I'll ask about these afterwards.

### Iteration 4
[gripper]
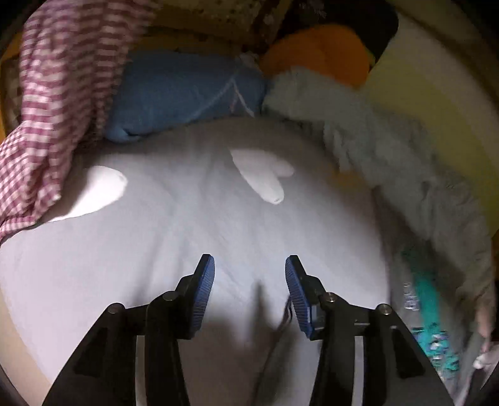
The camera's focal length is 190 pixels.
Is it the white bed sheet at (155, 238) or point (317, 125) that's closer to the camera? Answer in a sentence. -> The closer one is the white bed sheet at (155, 238).
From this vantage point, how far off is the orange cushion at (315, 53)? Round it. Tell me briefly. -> Maybe 0.58 metres.
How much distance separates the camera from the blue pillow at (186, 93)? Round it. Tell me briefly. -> About 0.28 metres from the camera.
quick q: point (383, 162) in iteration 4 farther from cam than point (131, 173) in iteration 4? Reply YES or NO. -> YES
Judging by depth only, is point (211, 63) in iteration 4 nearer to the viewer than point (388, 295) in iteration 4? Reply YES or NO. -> NO

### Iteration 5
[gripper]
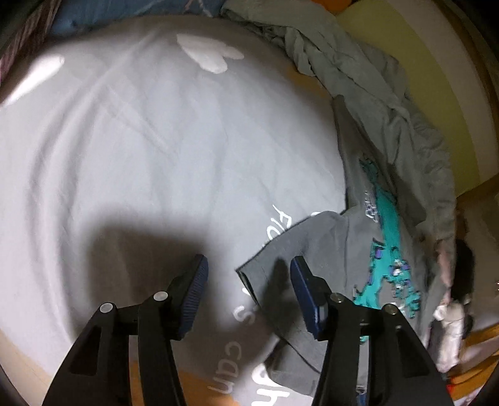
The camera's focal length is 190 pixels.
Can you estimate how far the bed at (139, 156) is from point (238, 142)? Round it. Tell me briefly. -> Around 0.09 metres, point to point.
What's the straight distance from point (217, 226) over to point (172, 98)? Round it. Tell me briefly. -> approx 0.12 metres
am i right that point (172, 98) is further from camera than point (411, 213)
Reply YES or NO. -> NO
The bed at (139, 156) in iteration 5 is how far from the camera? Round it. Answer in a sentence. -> I'd estimate 0.11 metres.
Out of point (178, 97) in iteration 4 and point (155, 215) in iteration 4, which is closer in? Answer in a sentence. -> That would be point (155, 215) in iteration 4.

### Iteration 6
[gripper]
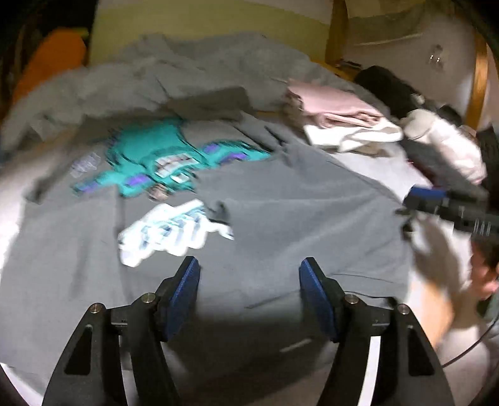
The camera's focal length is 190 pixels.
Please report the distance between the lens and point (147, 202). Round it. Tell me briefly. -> Maybe 0.17 metres.
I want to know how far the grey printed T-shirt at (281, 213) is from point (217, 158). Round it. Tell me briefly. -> Somewhere around 0.13 metres.

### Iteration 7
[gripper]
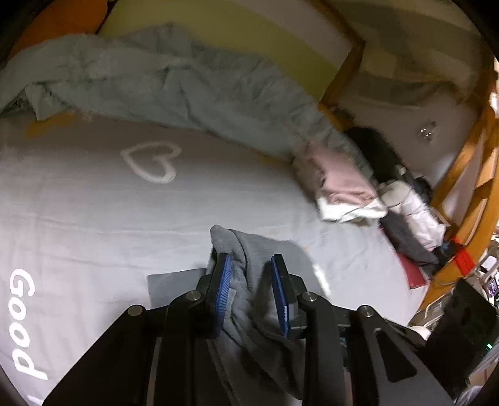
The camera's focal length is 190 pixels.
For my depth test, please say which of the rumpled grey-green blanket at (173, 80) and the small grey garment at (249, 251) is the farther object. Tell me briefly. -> Looks like the rumpled grey-green blanket.
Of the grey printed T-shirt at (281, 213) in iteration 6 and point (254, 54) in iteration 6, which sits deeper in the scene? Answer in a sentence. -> The more distant is point (254, 54) in iteration 6.
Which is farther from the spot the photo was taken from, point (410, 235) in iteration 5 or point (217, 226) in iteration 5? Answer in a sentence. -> Point (410, 235) in iteration 5, it's more distant.
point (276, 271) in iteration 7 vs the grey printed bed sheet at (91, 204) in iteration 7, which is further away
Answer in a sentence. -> The more distant is the grey printed bed sheet at (91, 204) in iteration 7.
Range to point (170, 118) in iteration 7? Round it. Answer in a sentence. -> I'd say 0.42 metres.
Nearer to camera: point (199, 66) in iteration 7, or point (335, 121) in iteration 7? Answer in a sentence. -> It looks like point (199, 66) in iteration 7 is nearer.
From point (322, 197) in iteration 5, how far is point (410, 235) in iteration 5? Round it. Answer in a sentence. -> My estimate is 0.43 metres.
